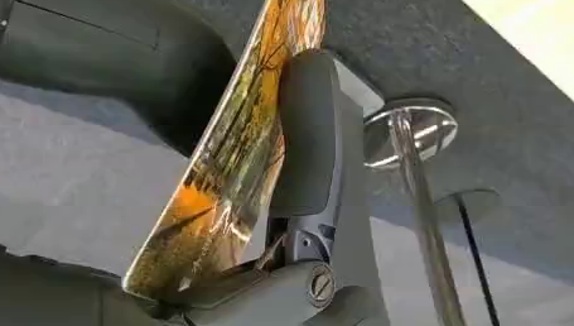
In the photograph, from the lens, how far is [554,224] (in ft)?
8.084

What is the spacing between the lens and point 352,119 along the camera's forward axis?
1.436m

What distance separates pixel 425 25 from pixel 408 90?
0.239 meters

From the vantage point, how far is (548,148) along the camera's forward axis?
1.897 metres

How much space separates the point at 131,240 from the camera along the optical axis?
209.9cm

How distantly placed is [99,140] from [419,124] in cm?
93.8

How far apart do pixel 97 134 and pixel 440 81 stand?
0.958m

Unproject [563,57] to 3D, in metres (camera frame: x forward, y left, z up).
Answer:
(0.286, -0.142, 0.054)

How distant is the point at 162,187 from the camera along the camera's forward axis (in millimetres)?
1793

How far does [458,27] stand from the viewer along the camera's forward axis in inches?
53.03

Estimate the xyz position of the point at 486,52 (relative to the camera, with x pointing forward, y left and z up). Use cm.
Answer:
(143.9, -51.5, 28.6)

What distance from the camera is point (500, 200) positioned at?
2.197 metres

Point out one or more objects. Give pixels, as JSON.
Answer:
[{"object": "card", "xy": [246, 114]}]

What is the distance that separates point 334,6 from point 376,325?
700 mm

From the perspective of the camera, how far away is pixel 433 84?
4.966ft
